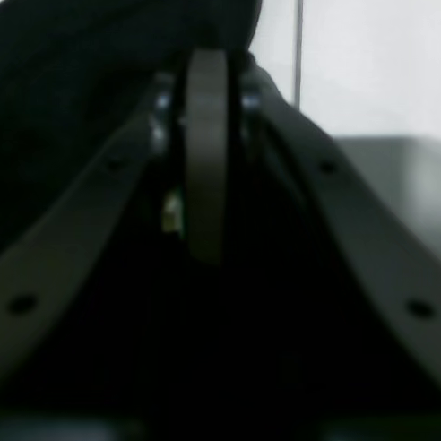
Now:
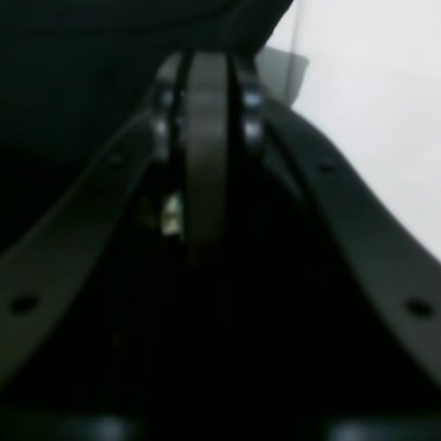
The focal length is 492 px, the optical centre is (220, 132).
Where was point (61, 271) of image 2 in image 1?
on the gripper
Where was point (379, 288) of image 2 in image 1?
on the gripper
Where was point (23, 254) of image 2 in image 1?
on the gripper
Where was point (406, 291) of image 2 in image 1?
on the gripper
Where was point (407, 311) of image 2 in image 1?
on the gripper
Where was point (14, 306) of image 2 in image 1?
on the gripper
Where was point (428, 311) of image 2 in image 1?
on the gripper
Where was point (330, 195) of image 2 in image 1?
on the gripper
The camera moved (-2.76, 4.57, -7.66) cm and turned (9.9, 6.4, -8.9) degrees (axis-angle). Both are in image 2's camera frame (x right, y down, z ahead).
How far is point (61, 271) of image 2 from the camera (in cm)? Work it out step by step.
Same point in image 1: it moves with the camera, so can't triangulate
Depth ≈ 6.3 cm
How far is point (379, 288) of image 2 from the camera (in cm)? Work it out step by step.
Same point in image 1: it moves with the camera, so can't triangulate
Depth ≈ 5.9 cm
